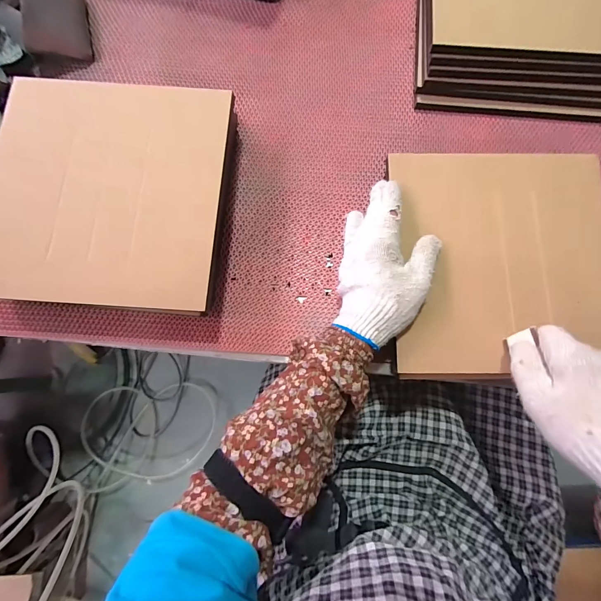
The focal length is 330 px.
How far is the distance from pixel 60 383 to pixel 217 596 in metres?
1.063

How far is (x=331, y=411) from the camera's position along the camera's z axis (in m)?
0.299

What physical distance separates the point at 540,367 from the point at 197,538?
29.8cm

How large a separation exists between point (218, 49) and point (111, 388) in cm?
102.3

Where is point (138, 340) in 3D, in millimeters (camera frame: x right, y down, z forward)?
(-184, 44, 384)

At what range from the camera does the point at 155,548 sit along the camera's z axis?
0.783 feet

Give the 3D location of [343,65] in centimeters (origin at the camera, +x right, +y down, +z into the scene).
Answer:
(5.8, -31.9, 41.6)

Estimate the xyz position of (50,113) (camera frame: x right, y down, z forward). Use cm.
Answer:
(-25.1, -18.9, 32.8)

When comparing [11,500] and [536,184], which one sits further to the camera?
[11,500]

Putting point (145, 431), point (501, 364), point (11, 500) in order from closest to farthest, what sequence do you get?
point (501, 364), point (11, 500), point (145, 431)

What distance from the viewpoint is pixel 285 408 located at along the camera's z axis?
0.959 ft

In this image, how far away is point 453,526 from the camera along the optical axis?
412 millimetres

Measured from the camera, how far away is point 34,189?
1.072 ft

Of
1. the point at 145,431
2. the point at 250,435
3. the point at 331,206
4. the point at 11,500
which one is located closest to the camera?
the point at 250,435

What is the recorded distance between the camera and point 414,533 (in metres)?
0.308

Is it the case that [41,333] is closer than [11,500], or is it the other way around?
[41,333]

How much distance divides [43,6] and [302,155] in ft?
1.192

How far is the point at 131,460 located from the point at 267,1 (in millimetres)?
1202

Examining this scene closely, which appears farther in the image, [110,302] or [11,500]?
[11,500]

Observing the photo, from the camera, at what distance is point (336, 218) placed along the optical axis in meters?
0.391

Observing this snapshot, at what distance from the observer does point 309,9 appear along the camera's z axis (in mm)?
419

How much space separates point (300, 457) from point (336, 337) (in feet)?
0.351

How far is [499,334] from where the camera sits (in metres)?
0.329
